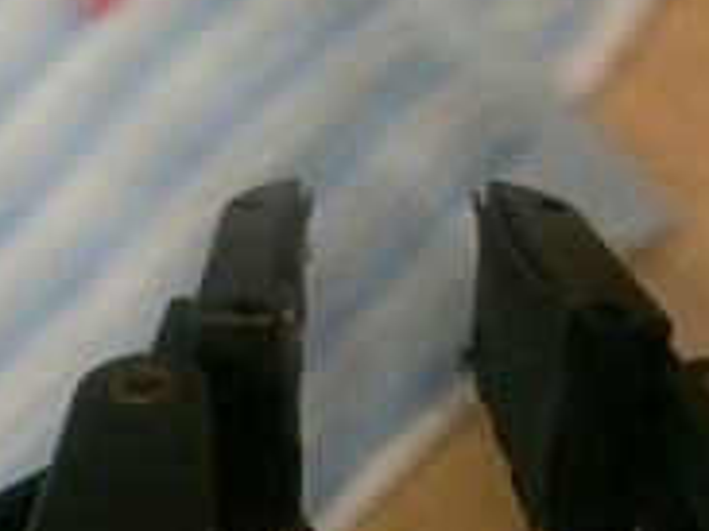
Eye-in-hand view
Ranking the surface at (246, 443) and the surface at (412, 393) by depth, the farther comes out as the surface at (412, 393).
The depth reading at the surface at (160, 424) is 68mm.
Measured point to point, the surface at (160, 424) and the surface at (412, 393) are 86mm apart.
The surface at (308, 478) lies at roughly 149mm from the camera.
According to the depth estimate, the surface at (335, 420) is 149mm from the camera.
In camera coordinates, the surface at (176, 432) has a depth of 67mm.
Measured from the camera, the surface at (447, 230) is 153mm away.
